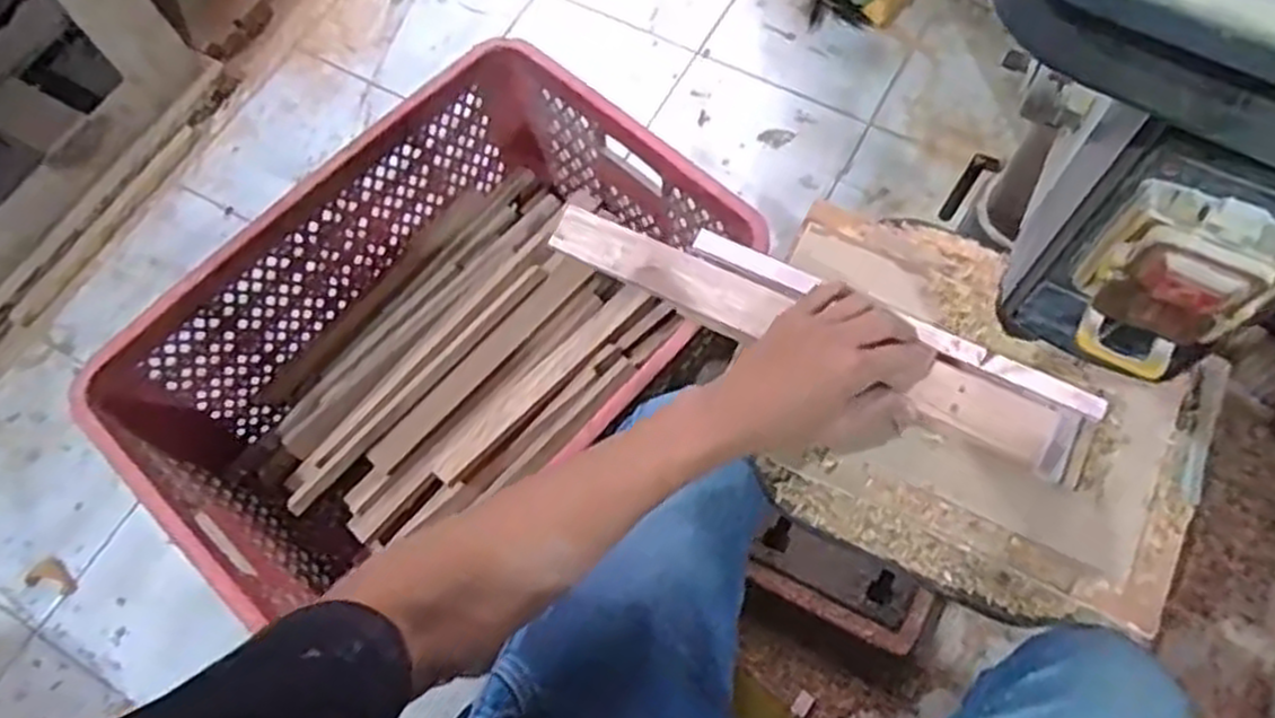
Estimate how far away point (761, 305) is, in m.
0.592
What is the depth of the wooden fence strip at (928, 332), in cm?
60.5
